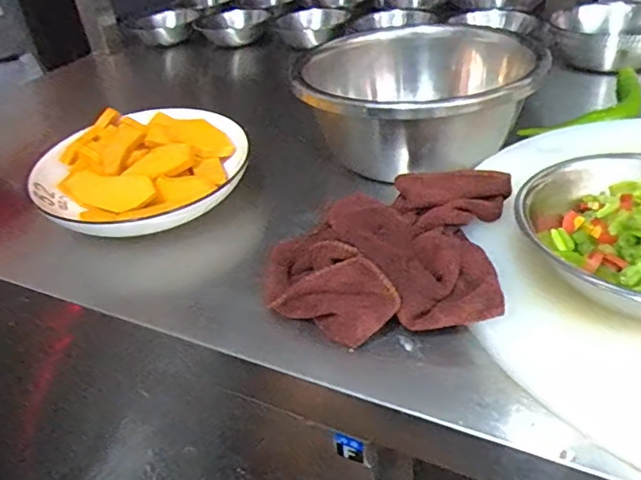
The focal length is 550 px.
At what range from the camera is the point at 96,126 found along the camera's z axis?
1.554 feet

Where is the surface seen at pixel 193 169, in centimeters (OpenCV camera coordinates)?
(-10.6, -5.9, 46.0)

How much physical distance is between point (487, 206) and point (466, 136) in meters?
0.098

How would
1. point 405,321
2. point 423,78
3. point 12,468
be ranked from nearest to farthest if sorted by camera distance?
1. point 405,321
2. point 423,78
3. point 12,468

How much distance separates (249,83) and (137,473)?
2.612 ft

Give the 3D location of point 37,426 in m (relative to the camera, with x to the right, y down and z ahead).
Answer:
(-0.517, 0.342, 1.005)

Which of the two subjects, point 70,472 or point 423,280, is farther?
point 70,472

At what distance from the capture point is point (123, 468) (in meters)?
1.095

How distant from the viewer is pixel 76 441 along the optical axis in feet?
3.451

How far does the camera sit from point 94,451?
42.31 inches

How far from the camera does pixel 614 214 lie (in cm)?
32.7

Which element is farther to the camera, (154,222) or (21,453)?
(21,453)

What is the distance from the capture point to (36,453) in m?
1.028

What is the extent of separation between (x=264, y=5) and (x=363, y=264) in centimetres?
76.4

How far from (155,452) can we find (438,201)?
964 millimetres

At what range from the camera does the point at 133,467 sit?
110.2cm

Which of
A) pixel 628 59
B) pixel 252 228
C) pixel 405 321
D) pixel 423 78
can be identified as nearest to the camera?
pixel 405 321

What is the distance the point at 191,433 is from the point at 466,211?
946mm

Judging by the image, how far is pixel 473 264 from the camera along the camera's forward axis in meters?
0.324

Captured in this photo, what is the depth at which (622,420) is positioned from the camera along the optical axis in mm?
269

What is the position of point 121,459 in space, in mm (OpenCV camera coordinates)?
(-397, 438, 1096)

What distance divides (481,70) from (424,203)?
0.186 m

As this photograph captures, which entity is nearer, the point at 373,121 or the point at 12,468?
the point at 373,121
